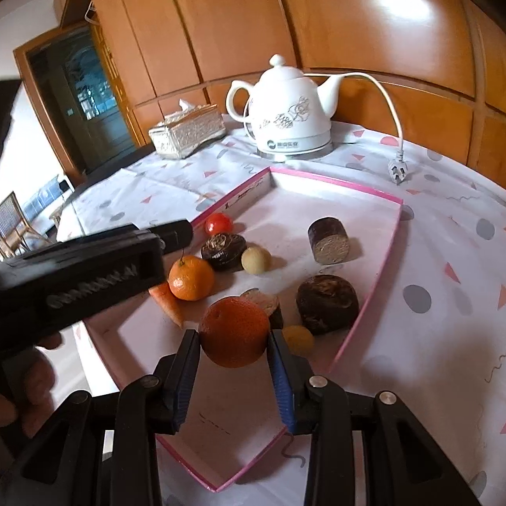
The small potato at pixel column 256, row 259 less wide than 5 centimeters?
Yes.
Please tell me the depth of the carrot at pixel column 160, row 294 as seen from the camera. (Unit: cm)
The depth is 20.4 centimeters.
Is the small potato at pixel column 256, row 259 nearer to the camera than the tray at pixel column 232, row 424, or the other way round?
The closer one is the tray.
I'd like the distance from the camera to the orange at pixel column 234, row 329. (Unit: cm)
Around 11.1 centimeters.
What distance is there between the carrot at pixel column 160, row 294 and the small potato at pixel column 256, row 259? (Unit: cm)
I get 8.9 centimeters.
